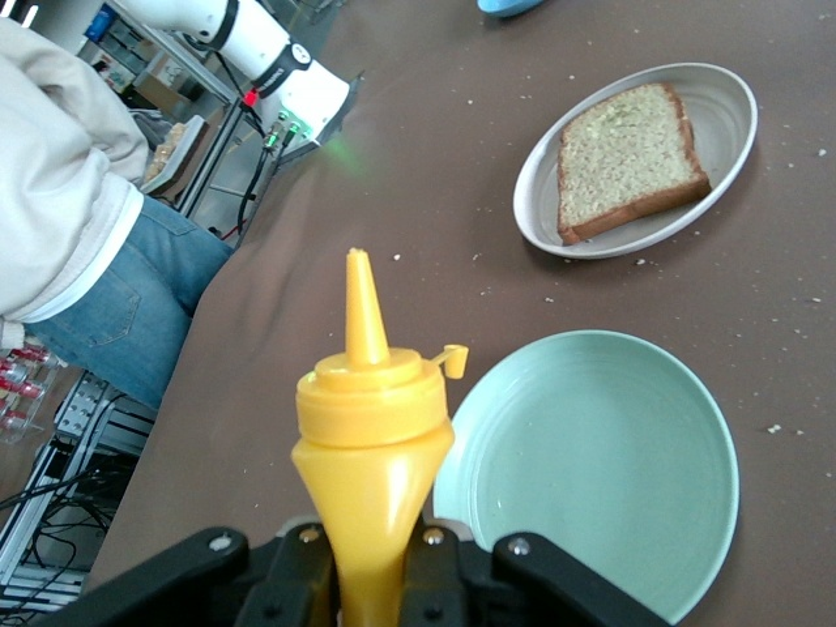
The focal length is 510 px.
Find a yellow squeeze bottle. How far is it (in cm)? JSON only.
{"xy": [375, 430], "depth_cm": 11.2}
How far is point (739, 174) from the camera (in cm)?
36.8
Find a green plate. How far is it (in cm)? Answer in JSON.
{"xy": [593, 444], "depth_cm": 33.3}
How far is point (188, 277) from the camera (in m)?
1.074
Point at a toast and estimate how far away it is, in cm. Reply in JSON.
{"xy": [628, 162], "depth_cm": 41.0}
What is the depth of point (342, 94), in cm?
99.6
